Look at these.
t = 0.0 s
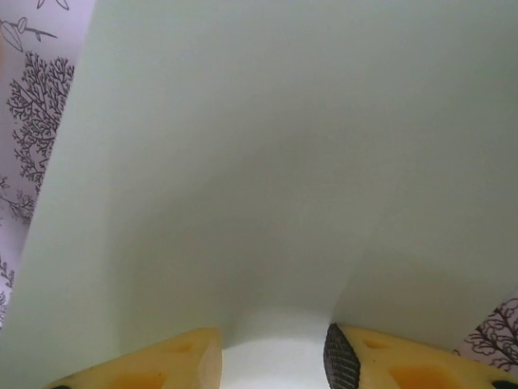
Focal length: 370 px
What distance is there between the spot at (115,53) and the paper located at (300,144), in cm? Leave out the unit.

5.7

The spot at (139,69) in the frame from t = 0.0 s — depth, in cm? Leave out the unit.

9.7

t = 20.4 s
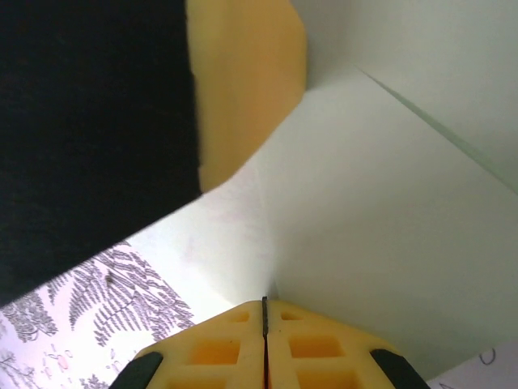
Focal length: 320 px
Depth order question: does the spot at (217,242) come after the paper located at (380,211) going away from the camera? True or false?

True.

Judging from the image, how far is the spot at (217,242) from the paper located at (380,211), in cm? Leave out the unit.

5.0

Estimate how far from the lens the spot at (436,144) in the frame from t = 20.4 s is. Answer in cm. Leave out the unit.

6.2

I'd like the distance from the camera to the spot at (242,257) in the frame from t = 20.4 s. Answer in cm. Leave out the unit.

9.4

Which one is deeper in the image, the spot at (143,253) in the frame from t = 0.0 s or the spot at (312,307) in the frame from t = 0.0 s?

spot at (143,253) in the frame from t = 0.0 s

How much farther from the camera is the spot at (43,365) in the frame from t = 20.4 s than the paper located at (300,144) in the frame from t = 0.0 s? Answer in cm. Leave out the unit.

11.3

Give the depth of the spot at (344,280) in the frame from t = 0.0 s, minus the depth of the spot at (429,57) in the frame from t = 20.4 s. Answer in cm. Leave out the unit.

2.5

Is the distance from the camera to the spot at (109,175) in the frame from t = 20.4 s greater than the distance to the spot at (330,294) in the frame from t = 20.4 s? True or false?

False.

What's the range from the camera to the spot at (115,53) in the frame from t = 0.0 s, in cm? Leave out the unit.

9.9

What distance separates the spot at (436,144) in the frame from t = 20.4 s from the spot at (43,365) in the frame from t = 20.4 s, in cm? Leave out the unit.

24.5

